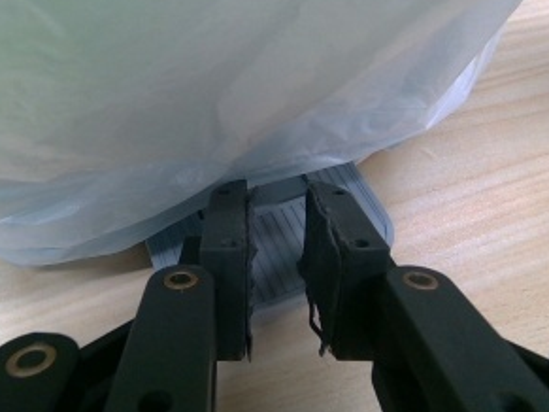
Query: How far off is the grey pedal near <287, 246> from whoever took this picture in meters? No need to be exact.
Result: Approximately 0.12 meters.
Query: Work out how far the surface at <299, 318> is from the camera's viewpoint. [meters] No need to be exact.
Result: It's about 0.12 meters away.
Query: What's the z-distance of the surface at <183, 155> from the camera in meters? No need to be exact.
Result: It's 0.09 meters away.
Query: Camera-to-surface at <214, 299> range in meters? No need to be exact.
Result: About 0.07 meters.
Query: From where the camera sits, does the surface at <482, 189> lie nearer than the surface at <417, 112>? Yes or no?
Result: no
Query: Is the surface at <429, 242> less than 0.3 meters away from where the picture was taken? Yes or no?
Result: yes
